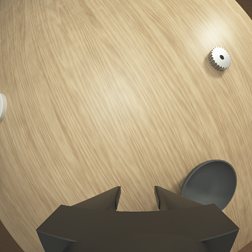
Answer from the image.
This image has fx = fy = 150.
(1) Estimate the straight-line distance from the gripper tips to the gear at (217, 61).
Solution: My estimate: 320 millimetres.
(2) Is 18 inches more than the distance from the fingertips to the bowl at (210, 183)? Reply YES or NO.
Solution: YES.
